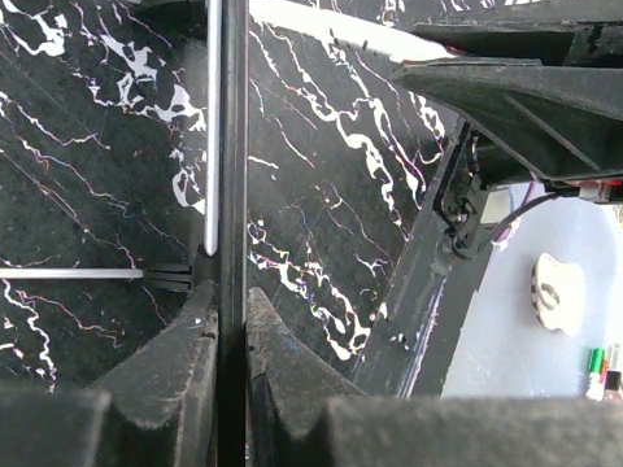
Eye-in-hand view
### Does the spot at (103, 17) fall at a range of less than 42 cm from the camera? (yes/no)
yes

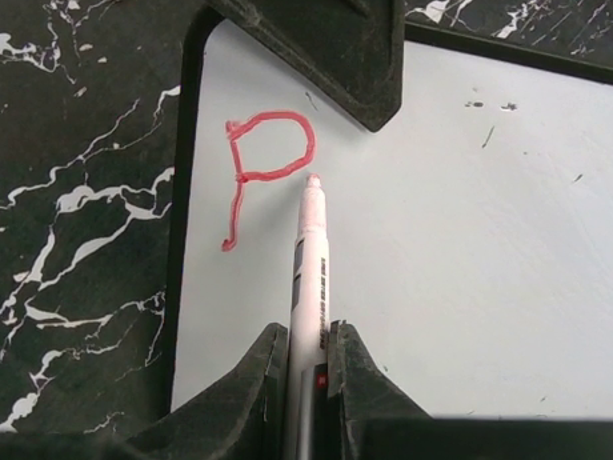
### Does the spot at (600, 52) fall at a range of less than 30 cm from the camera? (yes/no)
no

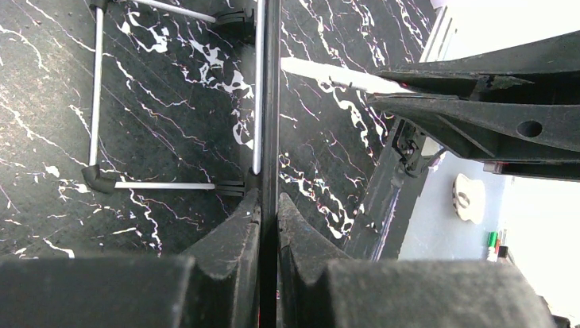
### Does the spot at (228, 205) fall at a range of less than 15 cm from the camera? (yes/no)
no

